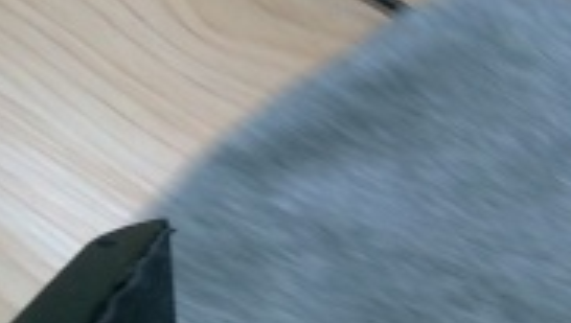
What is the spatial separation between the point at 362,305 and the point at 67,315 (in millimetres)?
82

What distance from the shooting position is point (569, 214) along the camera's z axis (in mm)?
152

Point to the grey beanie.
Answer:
(494, 315)

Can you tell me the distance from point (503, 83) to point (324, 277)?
64 millimetres

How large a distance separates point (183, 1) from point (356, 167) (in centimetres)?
7.3

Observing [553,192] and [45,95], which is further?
[45,95]

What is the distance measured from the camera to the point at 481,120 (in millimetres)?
160

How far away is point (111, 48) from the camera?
183 mm

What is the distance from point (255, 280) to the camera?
0.14 m

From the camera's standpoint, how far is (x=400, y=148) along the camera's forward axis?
0.16 m

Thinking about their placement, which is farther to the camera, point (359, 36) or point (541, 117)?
point (359, 36)

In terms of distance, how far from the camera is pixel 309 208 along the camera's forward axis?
0.496ft

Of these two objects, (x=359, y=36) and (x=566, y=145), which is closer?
(x=566, y=145)

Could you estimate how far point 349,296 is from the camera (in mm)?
143

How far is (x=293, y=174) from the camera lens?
153 mm

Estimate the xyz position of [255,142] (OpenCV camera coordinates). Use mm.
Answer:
(-6, -4, 150)

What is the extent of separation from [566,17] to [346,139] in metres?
0.07

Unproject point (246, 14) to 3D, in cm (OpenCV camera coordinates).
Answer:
(-1.0, -3.9, 19.0)
